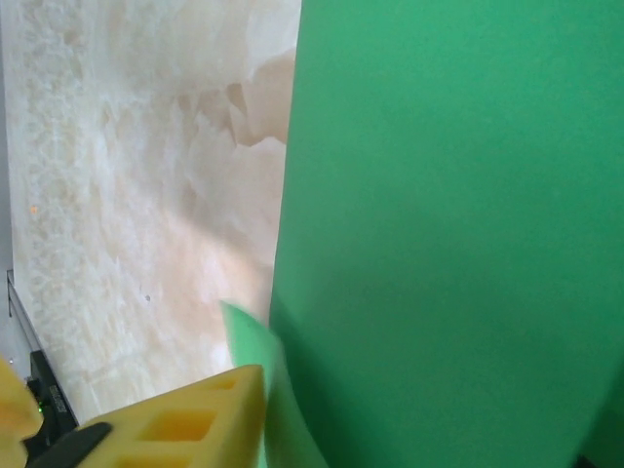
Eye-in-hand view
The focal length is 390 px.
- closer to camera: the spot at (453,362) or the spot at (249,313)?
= spot at (453,362)
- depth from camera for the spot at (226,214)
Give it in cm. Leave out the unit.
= 13.9
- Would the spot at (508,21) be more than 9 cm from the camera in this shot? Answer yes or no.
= no
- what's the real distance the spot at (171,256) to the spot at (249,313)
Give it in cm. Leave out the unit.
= 6.0
